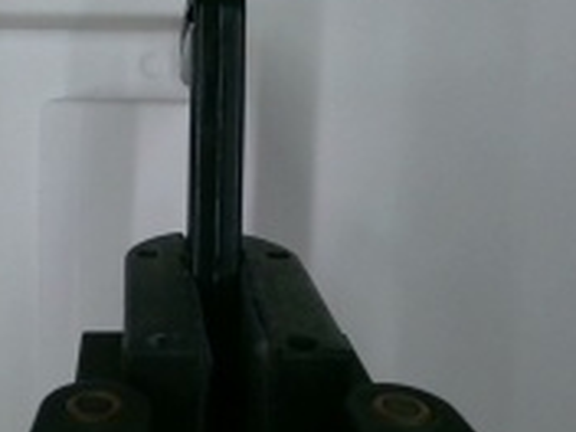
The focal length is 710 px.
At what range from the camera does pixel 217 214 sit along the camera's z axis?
10.0 cm

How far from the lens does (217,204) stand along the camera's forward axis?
0.327 feet

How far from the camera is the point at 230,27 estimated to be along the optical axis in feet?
0.316

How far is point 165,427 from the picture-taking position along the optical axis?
0.082 m

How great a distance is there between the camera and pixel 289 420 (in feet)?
0.274

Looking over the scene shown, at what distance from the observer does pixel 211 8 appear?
0.095 m
